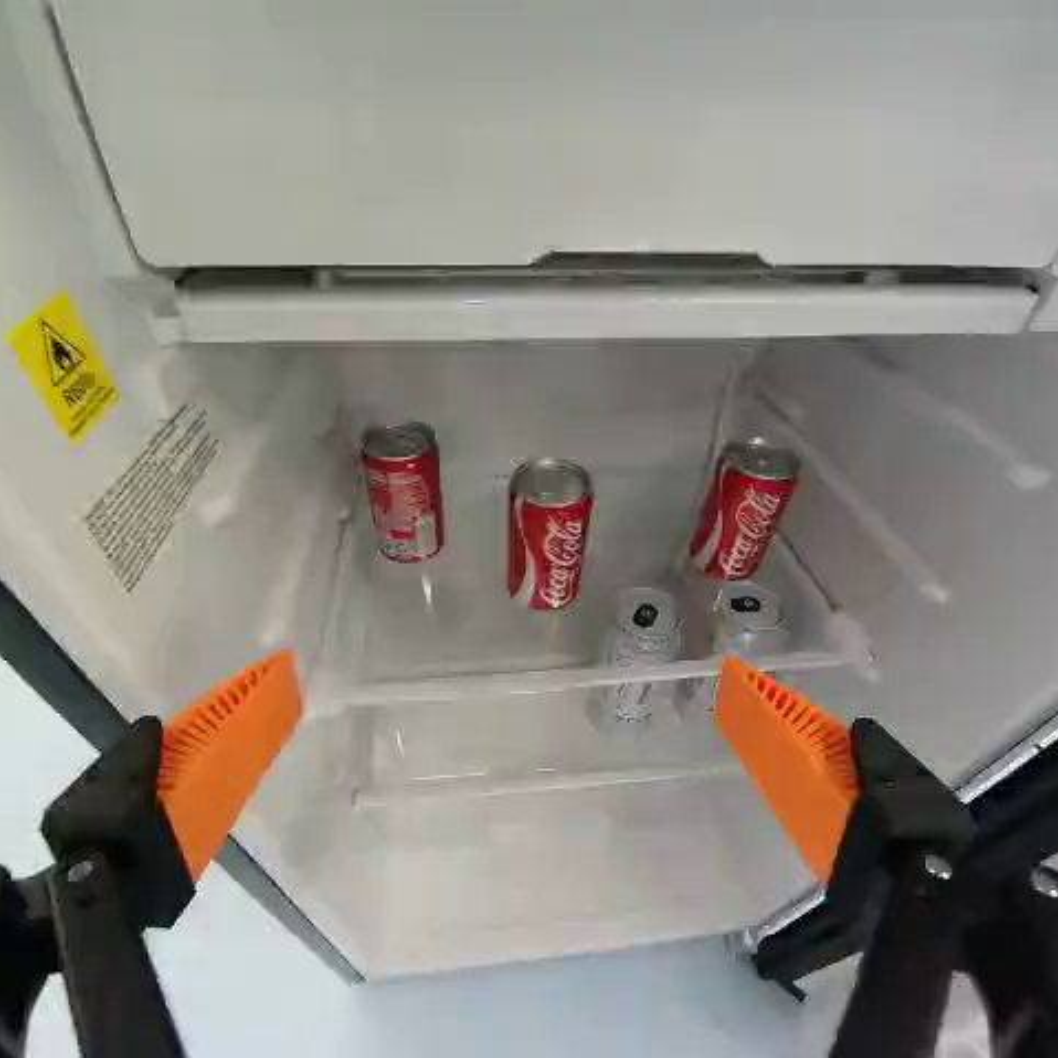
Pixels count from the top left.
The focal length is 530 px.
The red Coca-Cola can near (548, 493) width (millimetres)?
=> Roughly 53 mm
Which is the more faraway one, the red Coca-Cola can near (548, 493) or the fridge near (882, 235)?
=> The red Coca-Cola can
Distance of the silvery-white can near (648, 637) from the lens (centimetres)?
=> Roughly 41.1 cm
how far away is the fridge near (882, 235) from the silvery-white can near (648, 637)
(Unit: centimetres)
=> Roughly 29.1 cm
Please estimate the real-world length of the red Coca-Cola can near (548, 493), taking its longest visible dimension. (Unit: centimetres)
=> Roughly 11.0 cm
